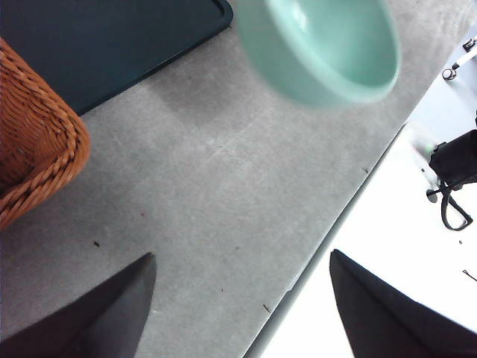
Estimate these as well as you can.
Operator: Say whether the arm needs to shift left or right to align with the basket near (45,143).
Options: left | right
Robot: left
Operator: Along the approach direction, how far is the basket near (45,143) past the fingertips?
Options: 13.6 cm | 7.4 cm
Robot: 13.6 cm
